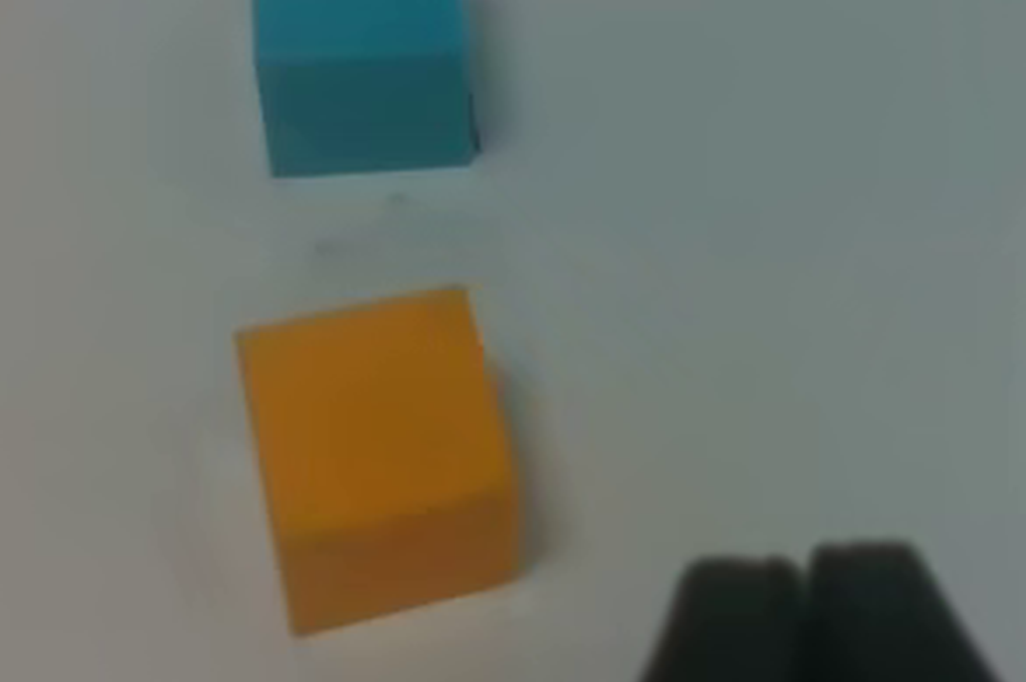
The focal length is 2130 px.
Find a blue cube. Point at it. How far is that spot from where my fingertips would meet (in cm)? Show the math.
Where the fingertips would meet: pixel (759, 656), depth ≈ 12.0 cm
Blue cube: pixel (362, 15), depth ≈ 41.4 cm
Ahead = object depth − fingertip depth = 41.4 − 12.0 = 29.4 cm
Right of the fingertips ≈ -7.1 cm
Down from the fingertips ≈ -5.1 cm
Total distance = √(ahead² + right² + down²) = √(29.4² + (-7.1)² + (-5.1)²) = 30.7 cm
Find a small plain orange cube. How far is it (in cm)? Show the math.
Location: (383, 452)
Edge pixels: (353, 308), (415, 602)
Size in the image = √((415 − 353)² + (602 − 308)²) = 300 px
Physical size ≈ 5.3 cm
Depth = focal length × physical size ÷ size in the image = 2130 × 5.3 ÷ 300 = 37.6 cm
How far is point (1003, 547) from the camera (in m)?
0.400
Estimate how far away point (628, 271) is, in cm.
43.2
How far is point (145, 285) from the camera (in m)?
0.420
